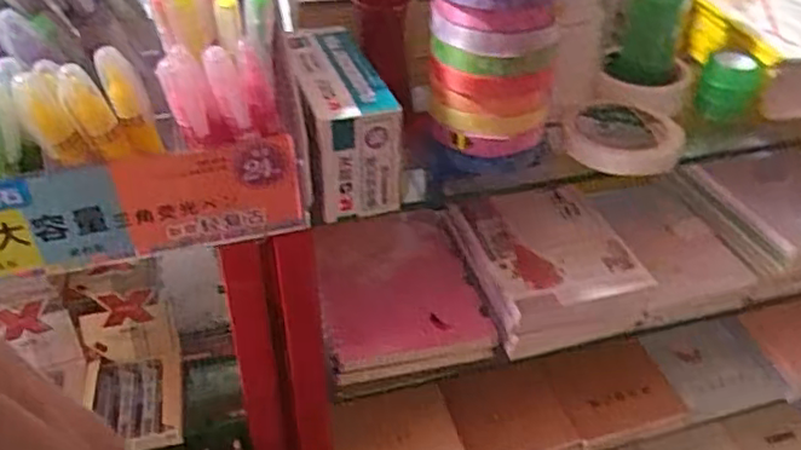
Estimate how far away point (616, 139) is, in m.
0.631
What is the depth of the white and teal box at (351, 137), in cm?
57.3
